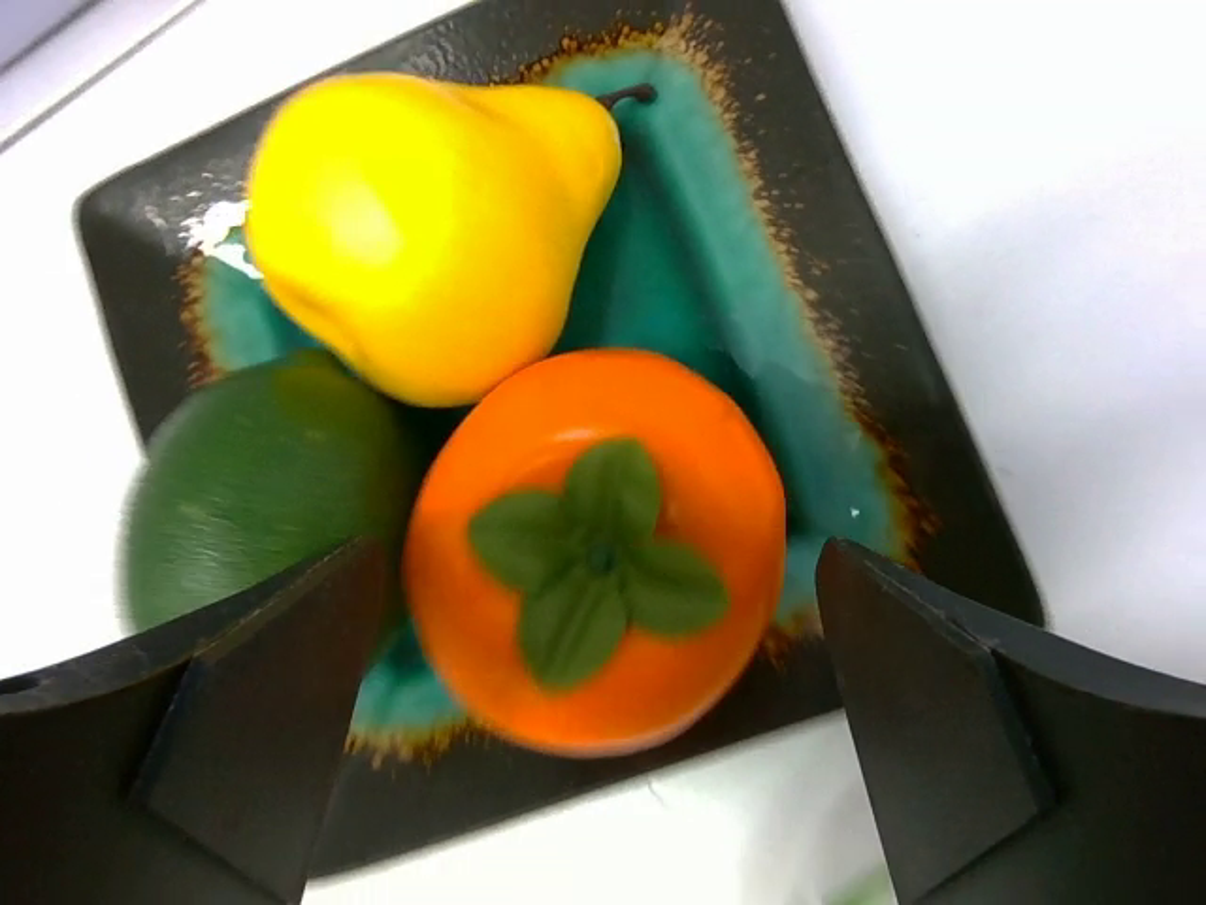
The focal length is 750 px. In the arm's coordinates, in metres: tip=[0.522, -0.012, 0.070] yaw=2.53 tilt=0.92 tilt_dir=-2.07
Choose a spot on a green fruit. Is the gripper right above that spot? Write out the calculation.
Green fruit: at (283, 460)
Where the gripper would land: (596, 553)
Offset right in the picture ≈ -0.066 m
Offset up in the picture ≈ 0.018 m
Picture right, in the arm's axes = (cos(yaw), sin(yaw)) = (cos(2.53), sin(2.53)) = (-0.819, 0.574)
Picture up, in the arm's axes = (-sin(yaw), cos(yaw)) = (-0.574, -0.819)
Move = offset right × picture right + offset up × picture up = -0.066 × (-0.819, 0.574) + 0.018 × (-0.574, -0.819) = (0.044, -0.053) m
New position = tip + move = (0.522, -0.012) + (0.044, -0.053) = (0.566, -0.065) m
Length of the move = √(0.044² + (-0.053)²) = 0.069 m
Lined up (within 0.02 m)? 0.069 ≥ 0.02, so no
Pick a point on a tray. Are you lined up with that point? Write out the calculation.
Tray: at (739, 259)
Where the gripper would land: (596, 553)
Offset right in the picture ≈ 0.030 m
Offset up in the picture ≈ 0.071 m
Picture right, in the arm's axes = (cos(yaw), sin(yaw)) = (cos(2.53), sin(2.53)) = (-0.819, 0.574)
Picture up, in the arm's axes = (-sin(yaw), cos(yaw)) = (-0.574, -0.819)
Move = offset right × picture right + offset up × picture up = 0.030 × (-0.819, 0.574) + 0.071 × (-0.574, -0.819) = (-0.065, -0.041) m
New position = tip + move = (0.522, -0.012) + (-0.065, -0.041) = (0.457, -0.053) m
Length of the move = √((-0.065)² + (-0.041)²) = 0.077 m
Lined up (within 0.02 m)? 0.077 ≥ 0.02, so no
